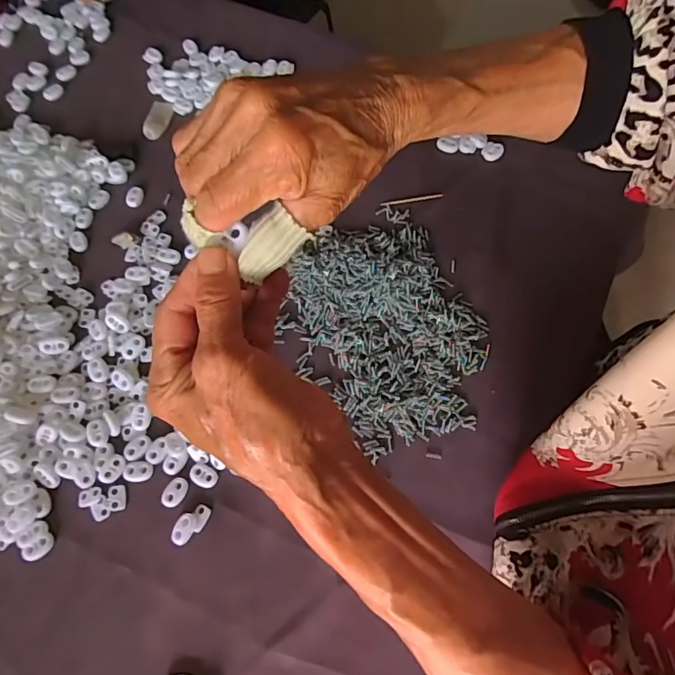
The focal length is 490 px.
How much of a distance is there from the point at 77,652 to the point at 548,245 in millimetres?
509

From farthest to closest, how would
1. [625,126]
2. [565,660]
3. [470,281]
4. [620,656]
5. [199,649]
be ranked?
[470,281]
[199,649]
[625,126]
[620,656]
[565,660]

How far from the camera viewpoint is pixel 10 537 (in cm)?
35.9

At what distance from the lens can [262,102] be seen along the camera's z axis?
191mm

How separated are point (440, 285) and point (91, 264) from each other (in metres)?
0.329

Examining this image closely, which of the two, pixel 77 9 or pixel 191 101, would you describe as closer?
pixel 191 101

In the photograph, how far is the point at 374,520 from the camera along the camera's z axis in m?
0.219

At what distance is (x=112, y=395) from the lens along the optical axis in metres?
0.407

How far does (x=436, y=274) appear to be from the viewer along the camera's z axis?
1.468 ft

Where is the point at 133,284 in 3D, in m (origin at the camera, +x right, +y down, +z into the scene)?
(-0.187, -0.049, 0.444)

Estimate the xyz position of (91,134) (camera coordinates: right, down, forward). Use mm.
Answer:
(-261, -216, 517)

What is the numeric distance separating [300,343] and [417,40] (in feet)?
6.362

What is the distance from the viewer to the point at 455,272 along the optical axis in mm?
451

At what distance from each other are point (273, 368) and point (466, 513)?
9.14 inches

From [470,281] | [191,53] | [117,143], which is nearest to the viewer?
[470,281]

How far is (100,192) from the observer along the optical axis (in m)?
0.486

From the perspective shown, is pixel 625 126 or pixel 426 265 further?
pixel 426 265

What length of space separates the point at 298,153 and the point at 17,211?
0.388 metres

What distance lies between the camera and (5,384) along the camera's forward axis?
1.288 ft

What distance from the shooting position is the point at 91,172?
19.11 inches

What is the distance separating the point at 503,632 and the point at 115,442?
0.306 m

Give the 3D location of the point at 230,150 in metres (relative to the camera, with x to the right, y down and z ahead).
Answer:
(-0.045, -0.078, 0.204)
